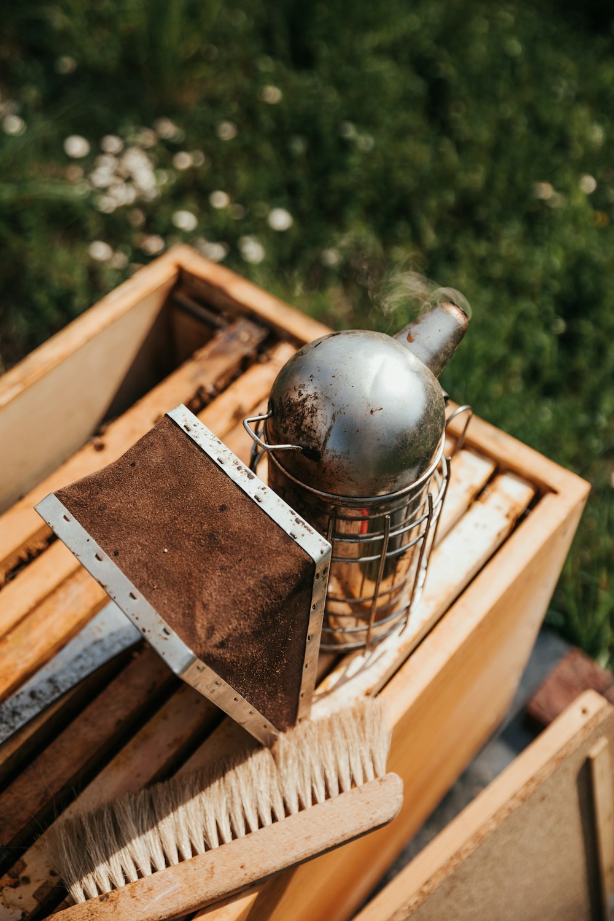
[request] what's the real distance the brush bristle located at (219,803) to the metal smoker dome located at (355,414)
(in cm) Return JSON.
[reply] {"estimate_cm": 26.4}
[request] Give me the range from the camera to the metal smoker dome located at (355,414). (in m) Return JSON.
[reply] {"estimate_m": 0.688}
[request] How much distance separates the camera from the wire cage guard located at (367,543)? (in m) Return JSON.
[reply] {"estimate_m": 0.751}
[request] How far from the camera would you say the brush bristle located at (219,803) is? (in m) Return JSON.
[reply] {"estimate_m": 0.754}
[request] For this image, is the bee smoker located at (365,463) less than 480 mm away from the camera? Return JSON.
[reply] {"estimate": false}
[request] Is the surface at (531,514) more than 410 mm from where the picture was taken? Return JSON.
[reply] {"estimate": true}
